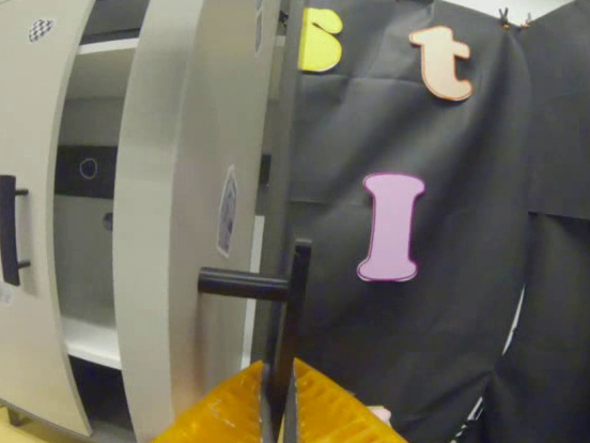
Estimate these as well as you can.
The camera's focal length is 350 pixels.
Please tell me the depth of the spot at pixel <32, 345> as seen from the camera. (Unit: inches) roughly 13.9in
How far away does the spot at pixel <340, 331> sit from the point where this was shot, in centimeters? roughly 90.9cm
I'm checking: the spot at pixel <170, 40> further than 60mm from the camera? yes
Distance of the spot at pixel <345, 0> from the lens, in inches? roughly 32.9in
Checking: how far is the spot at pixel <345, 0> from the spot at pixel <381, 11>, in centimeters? roughly 11.4cm
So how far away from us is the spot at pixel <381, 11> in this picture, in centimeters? roughly 84.6cm
